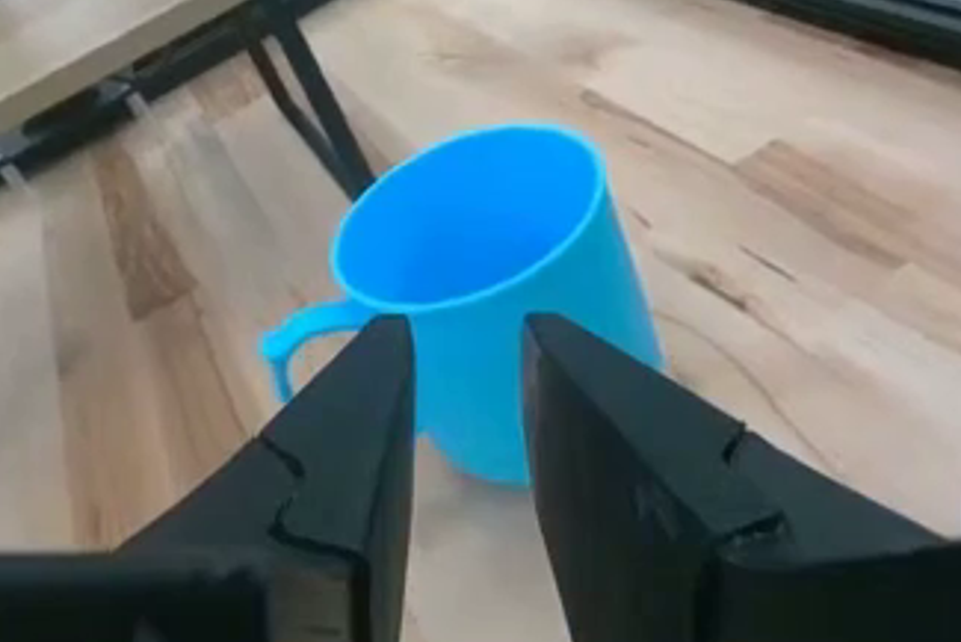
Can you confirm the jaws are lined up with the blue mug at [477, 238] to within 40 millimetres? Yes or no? No.
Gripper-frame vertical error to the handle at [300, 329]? The TCP, moving up or down in the gripper frame to center on the handle at [300, 329], needs to go 91 millimetres down.
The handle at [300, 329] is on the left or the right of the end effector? Left!
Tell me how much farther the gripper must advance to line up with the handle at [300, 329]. It's 165 millimetres.
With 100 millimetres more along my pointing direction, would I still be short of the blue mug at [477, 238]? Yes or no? Yes.
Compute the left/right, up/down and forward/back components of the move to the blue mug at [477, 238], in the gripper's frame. Go 25 millimetres right, 78 millimetres down and 204 millimetres forward.
